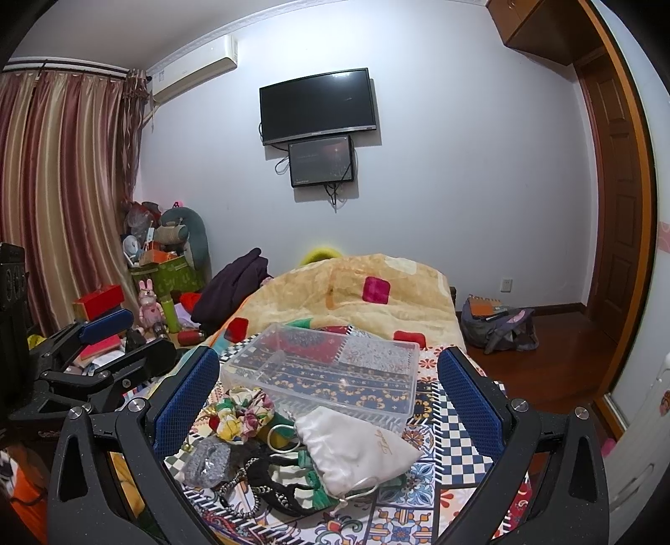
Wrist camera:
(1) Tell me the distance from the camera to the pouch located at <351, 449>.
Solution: It's about 0.2 meters away.
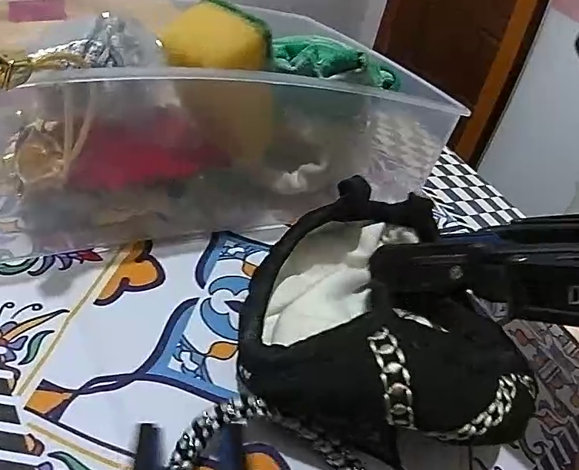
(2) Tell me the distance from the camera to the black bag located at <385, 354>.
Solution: It's about 0.1 meters away.
